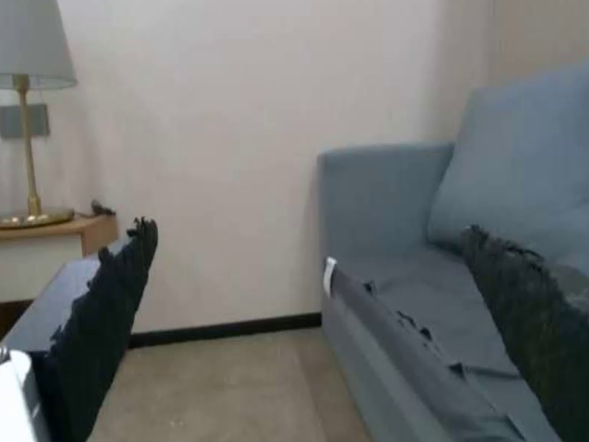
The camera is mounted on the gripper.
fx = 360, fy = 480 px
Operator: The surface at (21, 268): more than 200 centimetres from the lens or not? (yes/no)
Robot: no
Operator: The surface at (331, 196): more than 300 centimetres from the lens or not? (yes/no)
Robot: no
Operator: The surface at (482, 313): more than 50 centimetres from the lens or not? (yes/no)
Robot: yes
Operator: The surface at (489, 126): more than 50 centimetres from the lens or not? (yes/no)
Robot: yes
